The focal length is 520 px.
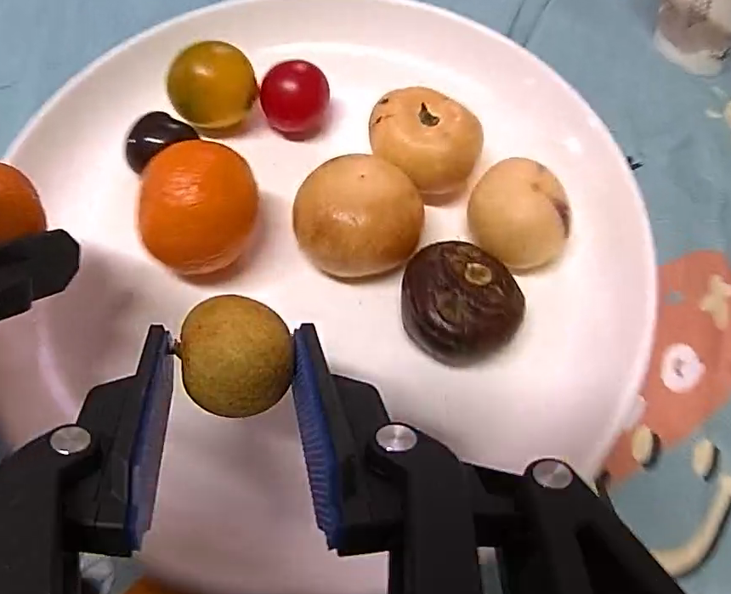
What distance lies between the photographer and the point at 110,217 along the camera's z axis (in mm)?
195

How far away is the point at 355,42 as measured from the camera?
0.748 feet

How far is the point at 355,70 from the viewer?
0.227 meters

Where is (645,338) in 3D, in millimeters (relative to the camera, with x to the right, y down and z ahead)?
(92, 17, 153)

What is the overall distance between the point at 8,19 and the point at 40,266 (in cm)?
29.3

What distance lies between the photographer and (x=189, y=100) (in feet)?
0.634

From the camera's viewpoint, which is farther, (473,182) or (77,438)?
(473,182)

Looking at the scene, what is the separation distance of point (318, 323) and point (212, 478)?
64 millimetres

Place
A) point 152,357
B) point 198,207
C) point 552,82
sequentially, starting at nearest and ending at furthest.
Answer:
point 152,357, point 198,207, point 552,82

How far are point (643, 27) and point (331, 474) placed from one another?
338 mm

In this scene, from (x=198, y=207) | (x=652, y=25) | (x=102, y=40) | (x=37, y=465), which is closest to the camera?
(x=37, y=465)

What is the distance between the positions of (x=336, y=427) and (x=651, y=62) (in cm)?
29.3

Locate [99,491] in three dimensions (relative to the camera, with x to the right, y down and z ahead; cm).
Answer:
(-3.6, 3.0, 6.5)

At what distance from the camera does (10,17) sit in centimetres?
26.9

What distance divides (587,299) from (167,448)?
15.1 centimetres

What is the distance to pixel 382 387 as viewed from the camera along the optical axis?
173 millimetres

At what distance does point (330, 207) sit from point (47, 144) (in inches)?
5.02

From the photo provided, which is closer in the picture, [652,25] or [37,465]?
[37,465]

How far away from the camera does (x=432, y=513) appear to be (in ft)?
0.220

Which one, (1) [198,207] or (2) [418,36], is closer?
(1) [198,207]

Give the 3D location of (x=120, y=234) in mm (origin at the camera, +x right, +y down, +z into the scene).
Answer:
(-98, -24, 192)

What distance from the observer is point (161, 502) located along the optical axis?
141 millimetres

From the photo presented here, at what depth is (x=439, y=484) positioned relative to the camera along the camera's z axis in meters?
0.073
